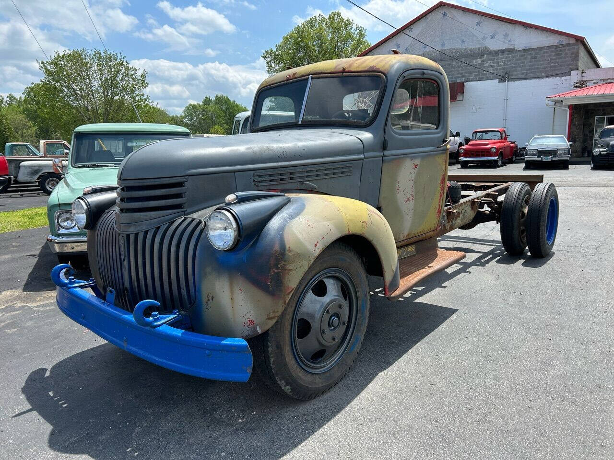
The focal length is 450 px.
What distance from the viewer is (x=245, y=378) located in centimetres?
210

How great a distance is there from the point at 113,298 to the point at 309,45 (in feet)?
118

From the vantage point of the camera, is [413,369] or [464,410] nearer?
[464,410]

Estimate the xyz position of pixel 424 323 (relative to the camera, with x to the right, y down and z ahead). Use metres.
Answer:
(0.97, 0.77, 3.74)

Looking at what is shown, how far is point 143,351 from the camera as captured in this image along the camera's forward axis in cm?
226

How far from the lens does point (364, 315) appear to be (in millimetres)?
2865

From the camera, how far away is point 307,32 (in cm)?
3534

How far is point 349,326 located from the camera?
282 centimetres

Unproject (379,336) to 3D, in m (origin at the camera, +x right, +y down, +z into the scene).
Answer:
(0.56, 0.82, 3.48)

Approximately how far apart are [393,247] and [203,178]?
4.23 ft

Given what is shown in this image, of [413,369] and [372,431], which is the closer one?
[372,431]

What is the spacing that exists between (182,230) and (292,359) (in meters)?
0.90

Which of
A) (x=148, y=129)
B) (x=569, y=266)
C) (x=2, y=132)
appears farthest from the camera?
(x=2, y=132)

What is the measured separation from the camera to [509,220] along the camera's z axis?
5.32 meters

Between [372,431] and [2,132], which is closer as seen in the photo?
[372,431]

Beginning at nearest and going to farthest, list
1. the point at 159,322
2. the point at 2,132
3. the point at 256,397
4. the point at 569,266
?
the point at 159,322 < the point at 256,397 < the point at 569,266 < the point at 2,132

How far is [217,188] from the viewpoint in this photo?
258 centimetres

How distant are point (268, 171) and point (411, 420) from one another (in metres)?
1.63

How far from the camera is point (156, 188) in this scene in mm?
2502

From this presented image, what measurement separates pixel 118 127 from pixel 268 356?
579 cm

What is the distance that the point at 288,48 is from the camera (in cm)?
3597

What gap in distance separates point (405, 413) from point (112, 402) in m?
1.69

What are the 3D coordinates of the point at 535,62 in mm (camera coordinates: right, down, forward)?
(12096, -8890, 23984)
